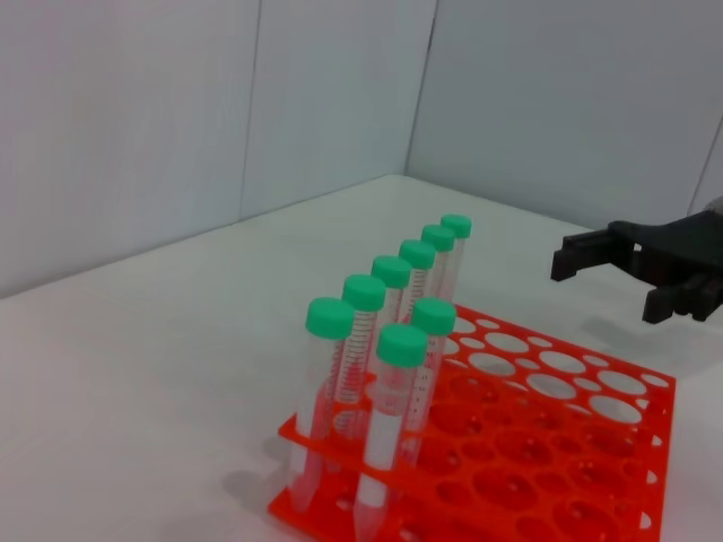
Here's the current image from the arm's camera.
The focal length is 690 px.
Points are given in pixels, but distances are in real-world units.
[request] How far from the spot at pixel (632, 34) is the spot at pixel (494, 375)?
[reply] about 0.614 m
[request] Of the spot at pixel (438, 211) and the rack at pixel (661, 439), which is a longer way from the camera? (Use 'n/a' if it's out of view.)
[reply] the spot at pixel (438, 211)
[request] please estimate depth for the spot at pixel (97, 369)
[reply] about 0.442 m
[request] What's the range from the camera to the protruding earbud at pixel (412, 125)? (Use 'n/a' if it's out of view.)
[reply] n/a
